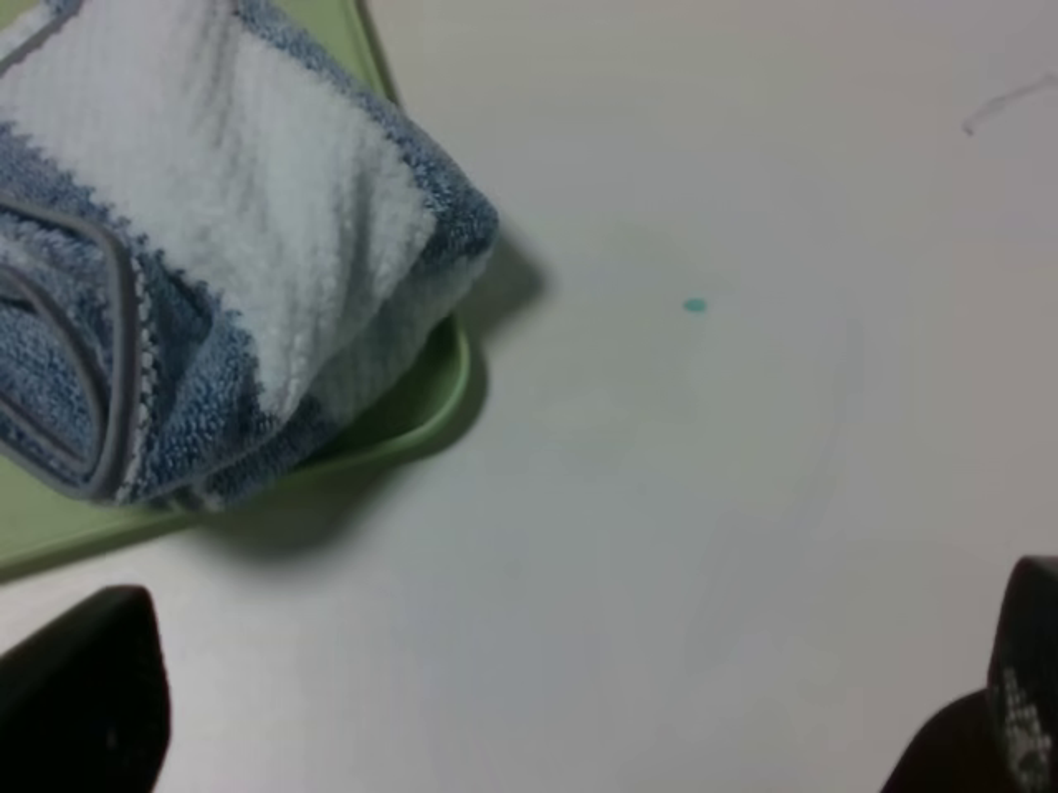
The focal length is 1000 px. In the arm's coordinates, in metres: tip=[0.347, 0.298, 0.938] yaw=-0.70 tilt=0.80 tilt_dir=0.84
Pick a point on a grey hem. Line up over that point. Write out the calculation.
Grey hem: at (121, 356)
Spot straight below the gripper: (525, 757)
Offset right in the image ≈ -0.112 m
Offset up in the image ≈ 0.100 m
Image right, in the arm's axes = (cos(yaw), sin(yaw)) = (cos(-0.70), sin(-0.70)) = (0.765, -0.644)
Image up, in the arm's axes = (-sin(yaw), cos(yaw)) = (0.644, 0.765)
Move = offset right × image right + offset up × image up = -0.112 × (0.765, -0.644) + 0.100 × (0.644, 0.765) = (-0.021, 0.149) m
Goal = tip + move = (0.347, 0.298) + (-0.021, 0.149) = (0.326, 0.447) m
Distance to move = √((-0.021)² + 0.149²) = 0.150 m
Lined up to begin with (within 0.02 m)? 0.150 ≥ 0.02, so no
